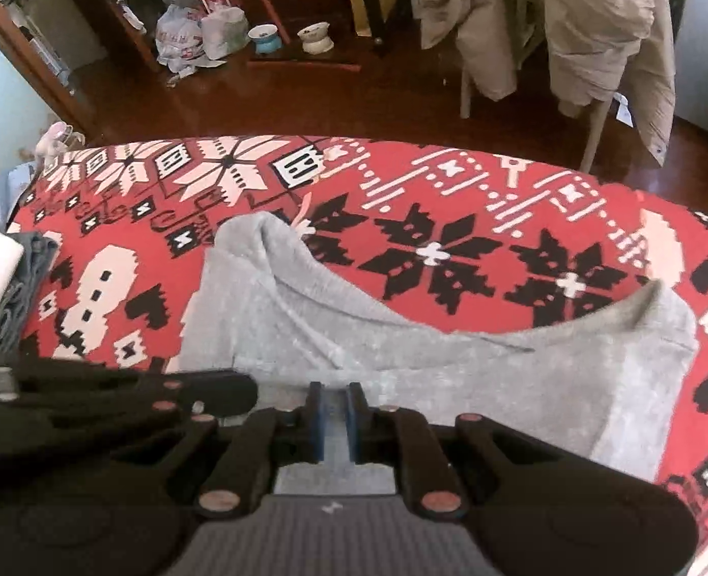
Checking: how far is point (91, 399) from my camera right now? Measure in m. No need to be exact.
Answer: 0.09m from the camera.
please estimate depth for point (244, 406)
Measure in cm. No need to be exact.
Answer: 16cm from the camera.
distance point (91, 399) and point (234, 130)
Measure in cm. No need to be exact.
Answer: Approximately 123cm.
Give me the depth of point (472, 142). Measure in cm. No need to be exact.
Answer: Somewhere near 89cm.
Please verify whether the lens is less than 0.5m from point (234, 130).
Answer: no
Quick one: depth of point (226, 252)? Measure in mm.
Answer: Approximately 209mm.
